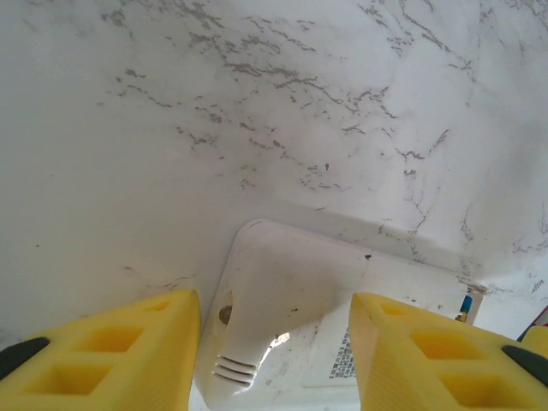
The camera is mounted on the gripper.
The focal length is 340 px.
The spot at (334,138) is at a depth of 106 mm.
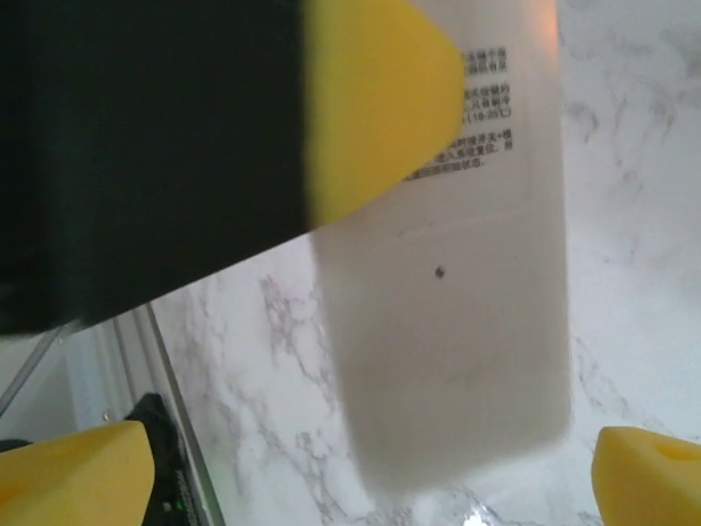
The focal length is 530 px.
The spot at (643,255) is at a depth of 218 mm.
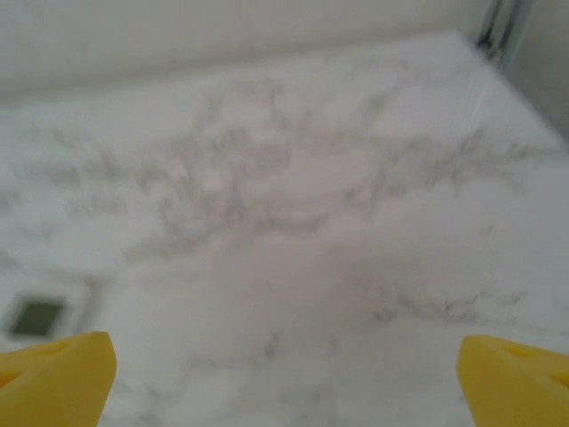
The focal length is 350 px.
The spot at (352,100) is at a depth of 368 mm.
